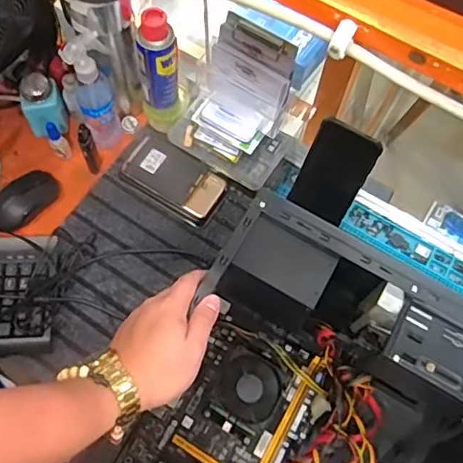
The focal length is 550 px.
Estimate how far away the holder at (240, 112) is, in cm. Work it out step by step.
Edges: (279, 37), (214, 170)
Real size ≈ 19.0 cm
Size in pixels = √((279 − 214)² + (170 − 37)²) = 148 px
Depth = focal length × real size / size in pixels = 550 × 19.0 / 148 = 70.6 cm
